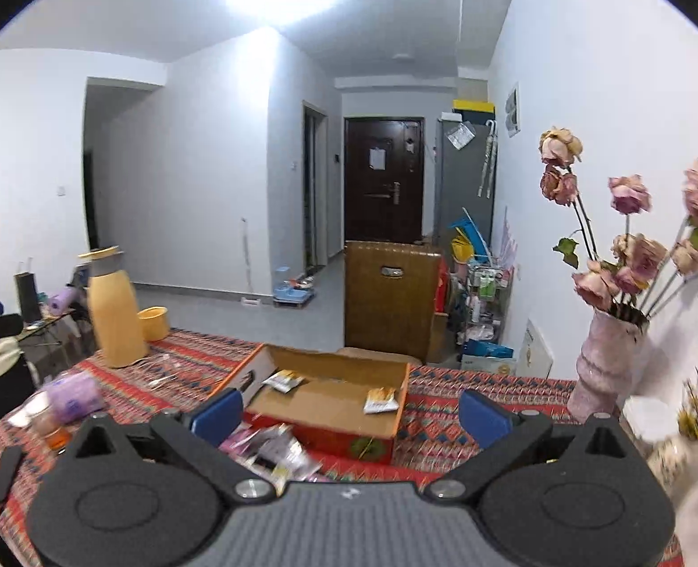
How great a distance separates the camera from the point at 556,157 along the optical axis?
42.2 centimetres

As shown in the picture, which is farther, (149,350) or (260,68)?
(260,68)

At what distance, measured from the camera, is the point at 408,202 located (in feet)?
15.50

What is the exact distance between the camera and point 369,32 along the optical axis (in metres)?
2.65

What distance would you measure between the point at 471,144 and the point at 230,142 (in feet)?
7.26

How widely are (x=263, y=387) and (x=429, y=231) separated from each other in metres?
4.43

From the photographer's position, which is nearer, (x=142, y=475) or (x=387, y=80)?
(x=142, y=475)

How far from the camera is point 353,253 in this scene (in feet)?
4.48

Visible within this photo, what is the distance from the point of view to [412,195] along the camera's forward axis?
4.68 metres

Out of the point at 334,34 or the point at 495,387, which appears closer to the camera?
the point at 495,387

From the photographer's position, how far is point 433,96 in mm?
4105

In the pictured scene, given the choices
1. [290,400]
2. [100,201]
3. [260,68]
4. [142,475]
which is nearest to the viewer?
[142,475]

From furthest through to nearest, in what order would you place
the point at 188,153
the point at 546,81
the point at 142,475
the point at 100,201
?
the point at 100,201 → the point at 188,153 → the point at 546,81 → the point at 142,475

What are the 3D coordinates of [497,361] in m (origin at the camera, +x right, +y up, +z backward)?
(0.792, -0.403, -1.611)

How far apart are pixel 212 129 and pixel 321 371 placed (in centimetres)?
298.4

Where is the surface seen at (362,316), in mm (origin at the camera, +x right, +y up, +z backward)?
(55, -136, -1378)

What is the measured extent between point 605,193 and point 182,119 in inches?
140.33

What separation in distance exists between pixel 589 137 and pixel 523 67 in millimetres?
1096

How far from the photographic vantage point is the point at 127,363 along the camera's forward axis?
2.388ft

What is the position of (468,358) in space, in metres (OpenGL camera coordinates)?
(0.635, -0.387, -1.646)

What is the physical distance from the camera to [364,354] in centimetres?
134.1

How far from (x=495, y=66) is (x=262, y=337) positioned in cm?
315.4

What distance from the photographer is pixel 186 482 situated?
0.162 feet
